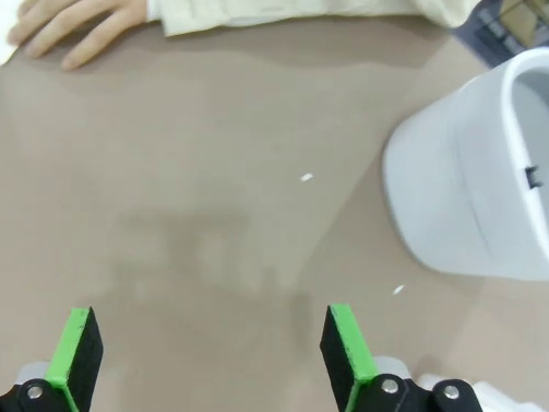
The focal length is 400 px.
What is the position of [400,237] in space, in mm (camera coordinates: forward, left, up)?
(293, -96, -23)

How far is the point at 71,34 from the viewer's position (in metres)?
0.25

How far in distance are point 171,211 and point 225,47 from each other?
0.13 metres

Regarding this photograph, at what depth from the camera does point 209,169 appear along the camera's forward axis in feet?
0.88

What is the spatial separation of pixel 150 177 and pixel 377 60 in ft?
0.66

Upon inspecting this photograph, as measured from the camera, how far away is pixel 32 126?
0.24 metres

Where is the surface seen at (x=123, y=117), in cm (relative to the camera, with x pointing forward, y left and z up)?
(25.7, 10.3, 6.2)

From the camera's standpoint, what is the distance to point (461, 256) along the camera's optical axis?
23.8 cm

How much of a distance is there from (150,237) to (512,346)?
1.088ft

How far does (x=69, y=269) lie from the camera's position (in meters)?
0.24

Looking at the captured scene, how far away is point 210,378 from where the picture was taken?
252 mm

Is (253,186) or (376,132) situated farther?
(376,132)

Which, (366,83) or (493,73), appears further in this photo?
(366,83)

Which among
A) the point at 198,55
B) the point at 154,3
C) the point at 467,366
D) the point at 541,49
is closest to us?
the point at 541,49

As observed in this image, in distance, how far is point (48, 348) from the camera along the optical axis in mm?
230

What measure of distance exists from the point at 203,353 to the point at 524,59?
0.876 ft

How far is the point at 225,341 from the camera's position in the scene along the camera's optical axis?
0.843 feet
